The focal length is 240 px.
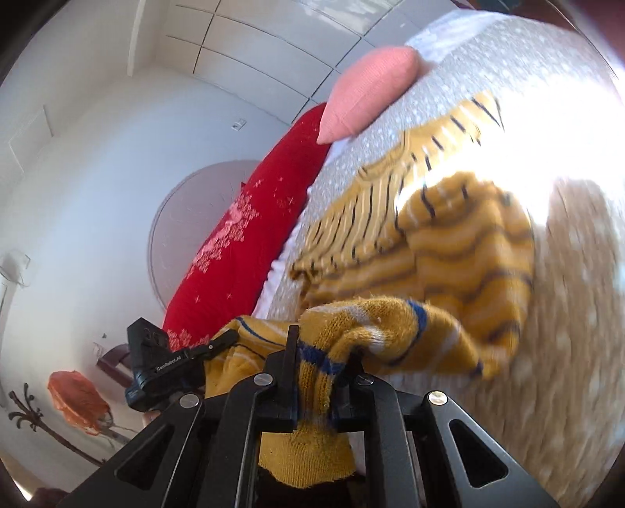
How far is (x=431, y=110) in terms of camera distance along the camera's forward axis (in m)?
0.34

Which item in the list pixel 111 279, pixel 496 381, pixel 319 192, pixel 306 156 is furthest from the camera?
pixel 111 279

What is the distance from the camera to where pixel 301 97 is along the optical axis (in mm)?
1931

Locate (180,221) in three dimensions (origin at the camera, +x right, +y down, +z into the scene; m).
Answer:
(-0.885, -0.333, 1.486)

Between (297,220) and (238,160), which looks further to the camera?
(238,160)

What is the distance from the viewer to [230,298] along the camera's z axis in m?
0.71

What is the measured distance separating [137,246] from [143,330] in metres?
1.46

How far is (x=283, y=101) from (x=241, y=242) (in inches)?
81.82

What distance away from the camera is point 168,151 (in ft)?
5.10

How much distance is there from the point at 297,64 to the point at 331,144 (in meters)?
1.45

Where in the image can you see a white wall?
[97, 163]

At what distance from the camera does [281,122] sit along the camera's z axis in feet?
7.36

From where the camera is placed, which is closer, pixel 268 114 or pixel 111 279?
pixel 111 279

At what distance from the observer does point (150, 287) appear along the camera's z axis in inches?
53.03

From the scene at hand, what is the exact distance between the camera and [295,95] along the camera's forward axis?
1913mm

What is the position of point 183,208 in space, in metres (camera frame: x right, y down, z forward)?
(-0.892, -0.439, 1.515)

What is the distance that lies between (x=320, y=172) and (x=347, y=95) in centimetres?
30.6

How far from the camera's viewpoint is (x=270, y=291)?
653 millimetres
